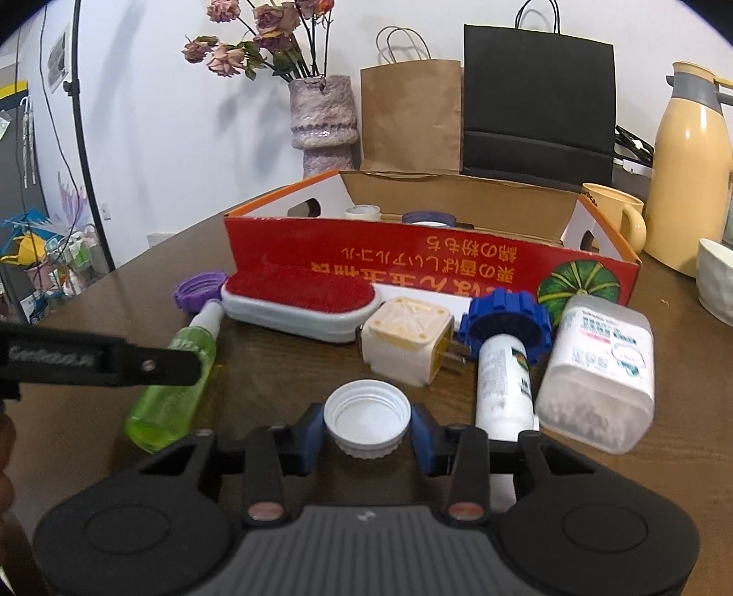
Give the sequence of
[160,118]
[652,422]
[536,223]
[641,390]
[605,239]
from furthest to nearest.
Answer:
[160,118]
[536,223]
[605,239]
[652,422]
[641,390]

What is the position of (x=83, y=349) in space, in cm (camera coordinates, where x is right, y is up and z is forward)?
(-9.2, -0.6, 8.2)

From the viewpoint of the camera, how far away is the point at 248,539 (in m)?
0.047

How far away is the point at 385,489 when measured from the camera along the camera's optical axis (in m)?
0.141

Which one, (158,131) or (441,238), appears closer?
(441,238)

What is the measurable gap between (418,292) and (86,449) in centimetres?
25.2

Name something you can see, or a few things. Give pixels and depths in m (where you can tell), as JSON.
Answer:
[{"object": "tape roll", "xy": [362, 211], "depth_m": 0.411}, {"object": "cream plug adapter", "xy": [408, 342], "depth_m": 0.179}, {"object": "blue-capped tube", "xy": [502, 367], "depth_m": 0.163}, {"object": "clear swab box", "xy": [600, 372]}, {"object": "bottle", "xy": [170, 404], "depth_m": 0.138}, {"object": "white screw cap", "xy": [367, 420], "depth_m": 0.134}]

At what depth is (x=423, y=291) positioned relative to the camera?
0.236 m

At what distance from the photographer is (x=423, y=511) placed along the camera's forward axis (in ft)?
0.184

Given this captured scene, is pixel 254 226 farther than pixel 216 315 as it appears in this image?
Yes

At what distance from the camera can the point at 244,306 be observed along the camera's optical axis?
9.37 inches

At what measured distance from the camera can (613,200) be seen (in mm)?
321

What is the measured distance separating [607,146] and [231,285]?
55.0 centimetres

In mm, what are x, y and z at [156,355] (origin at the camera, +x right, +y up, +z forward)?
(-83, -10, 115)

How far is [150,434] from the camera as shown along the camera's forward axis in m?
0.122

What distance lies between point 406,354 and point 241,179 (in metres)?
0.853

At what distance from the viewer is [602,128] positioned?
0.360m

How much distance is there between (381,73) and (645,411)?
0.662 m
